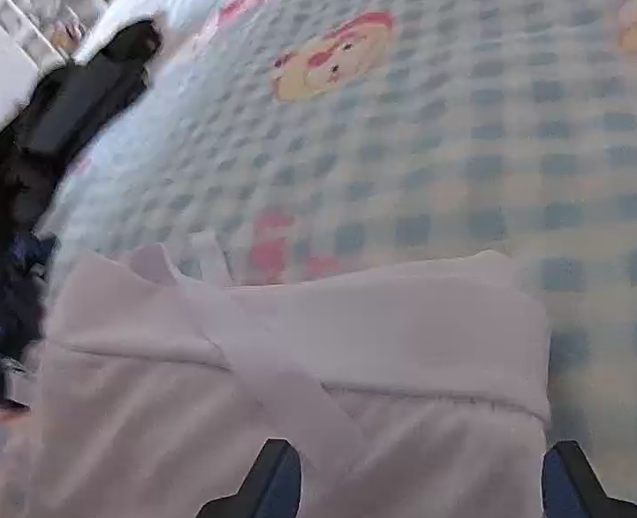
(1) how much deeper in the frame is the surface at (240, 52) than the surface at (471, 499)
Reply in plain English.
Solution: Close to 0.402m.
(2) Of the surface at (602, 464) and the surface at (212, 438), which one is farther from the camera? Reply in plain English.
Solution: Looks like the surface at (212, 438).
(3) Is the camera closer to the surface at (338, 11) than to the surface at (595, 224)? Reply YES or NO.
Solution: NO.
(4) What's the distance from my viewpoint to the surface at (467, 445)? Reply in plain English.
Solution: Looks like 0.136m.
